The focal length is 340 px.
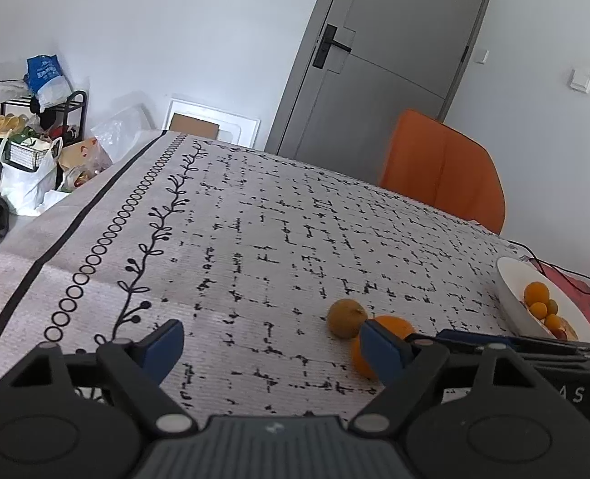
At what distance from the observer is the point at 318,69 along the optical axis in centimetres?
151.3

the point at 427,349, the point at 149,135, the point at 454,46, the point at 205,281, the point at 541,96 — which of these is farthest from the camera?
the point at 454,46

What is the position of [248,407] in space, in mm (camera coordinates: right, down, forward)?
(-22, 82, 150)

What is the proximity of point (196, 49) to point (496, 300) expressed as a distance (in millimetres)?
1611

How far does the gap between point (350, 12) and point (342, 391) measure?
1706 millimetres

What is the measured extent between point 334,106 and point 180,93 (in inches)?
30.65

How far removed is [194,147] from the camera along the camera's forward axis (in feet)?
1.41

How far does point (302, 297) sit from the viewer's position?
0.24 m

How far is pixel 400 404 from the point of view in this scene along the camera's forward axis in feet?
0.21

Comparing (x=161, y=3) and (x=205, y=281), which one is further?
(x=161, y=3)

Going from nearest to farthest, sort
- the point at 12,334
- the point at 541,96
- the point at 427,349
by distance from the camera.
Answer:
1. the point at 427,349
2. the point at 12,334
3. the point at 541,96

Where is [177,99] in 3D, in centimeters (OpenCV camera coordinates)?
(-58.0, -70.5, 151.6)

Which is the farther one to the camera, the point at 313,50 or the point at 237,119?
the point at 237,119

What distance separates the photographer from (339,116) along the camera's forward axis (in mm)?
1650

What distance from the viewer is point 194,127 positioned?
155.5 cm

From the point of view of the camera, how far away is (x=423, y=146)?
0.80 meters

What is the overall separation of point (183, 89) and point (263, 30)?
48.9cm

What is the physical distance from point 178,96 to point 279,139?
566mm

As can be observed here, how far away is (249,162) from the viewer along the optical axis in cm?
44.8

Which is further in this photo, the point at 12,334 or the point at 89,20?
the point at 89,20

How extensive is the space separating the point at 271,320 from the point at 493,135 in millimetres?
1547

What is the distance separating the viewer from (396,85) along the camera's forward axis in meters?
1.59

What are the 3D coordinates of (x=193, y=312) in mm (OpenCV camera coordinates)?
(-59, 43, 189)
